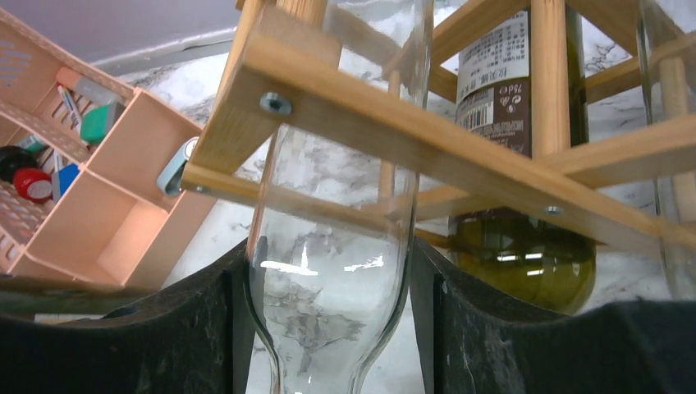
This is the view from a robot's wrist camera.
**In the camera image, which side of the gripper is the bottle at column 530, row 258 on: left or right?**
right

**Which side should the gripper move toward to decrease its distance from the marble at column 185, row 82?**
left

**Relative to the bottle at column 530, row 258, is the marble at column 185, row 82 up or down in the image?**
up

